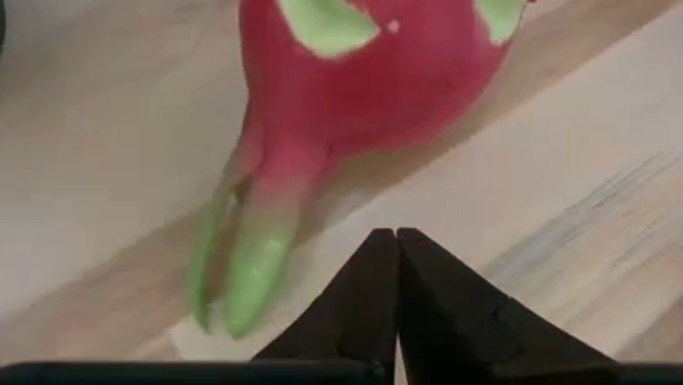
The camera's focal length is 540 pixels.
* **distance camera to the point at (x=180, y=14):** 0.214 meters.
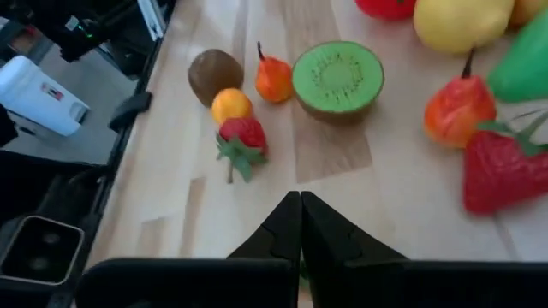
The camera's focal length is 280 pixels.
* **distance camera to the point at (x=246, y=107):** 0.201 meters.
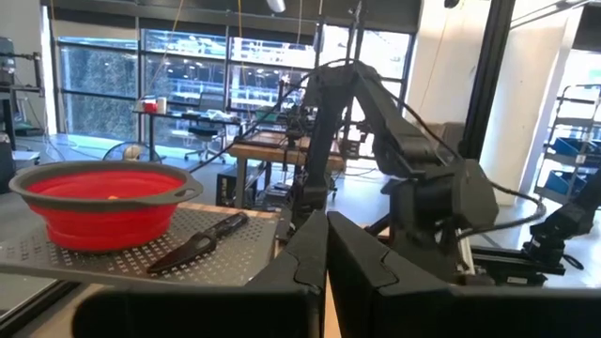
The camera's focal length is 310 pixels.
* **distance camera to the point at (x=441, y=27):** 3.617 meters.
